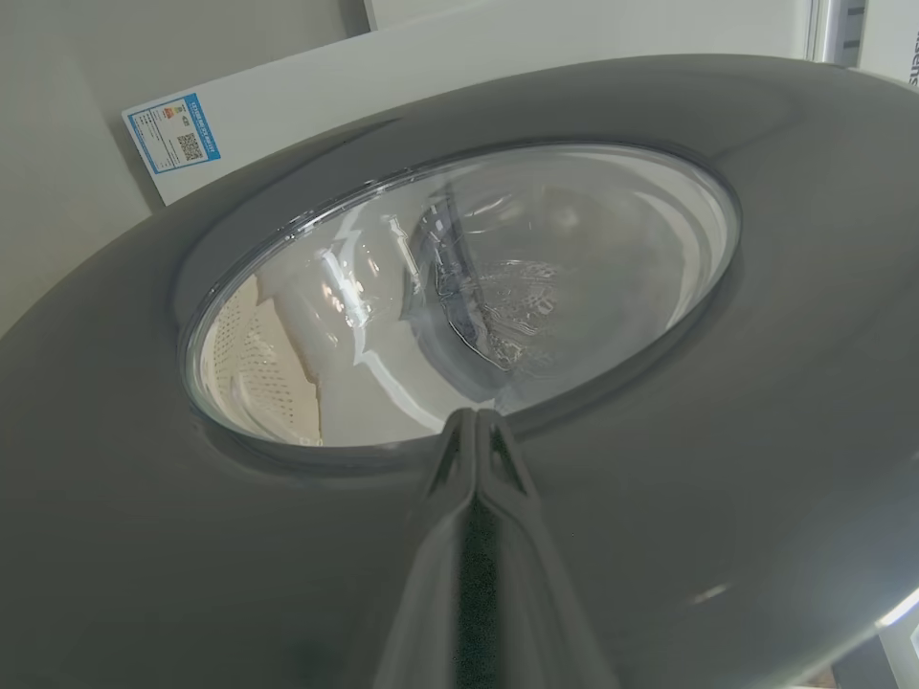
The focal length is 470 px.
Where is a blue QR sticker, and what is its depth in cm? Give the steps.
Location: (174, 140)
Opposite edges: (160, 103), (184, 167)
Size in pixels = sqrt((184 - 160)**2 + (167 - 103)**2) = 68 px
True size ~ 7.0 cm
Depth = focal length * true size / size in pixels = 470 * 7.0 / 68 = 48.4 cm
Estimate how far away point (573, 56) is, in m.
0.385
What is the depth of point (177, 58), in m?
0.607
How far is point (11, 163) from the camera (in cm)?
43.4
